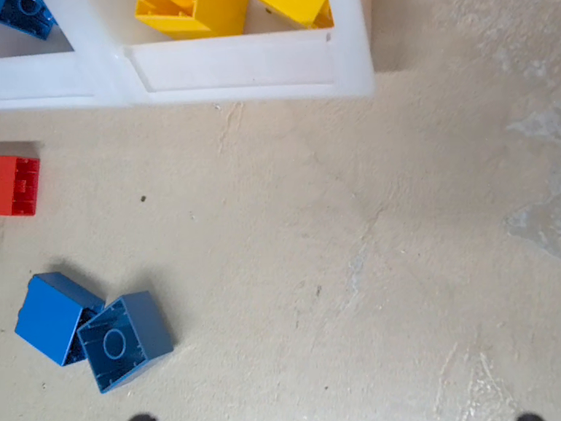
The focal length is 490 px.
1. Which way does the blue brick @ column 122, row 337 travel if it's shoved outward, away from the photo's middle, left or right?
left
2. Viewed in portrait after a clockwise quarter-turn, does the blue brick @ column 122, row 337 lie toward the bottom or top?
top
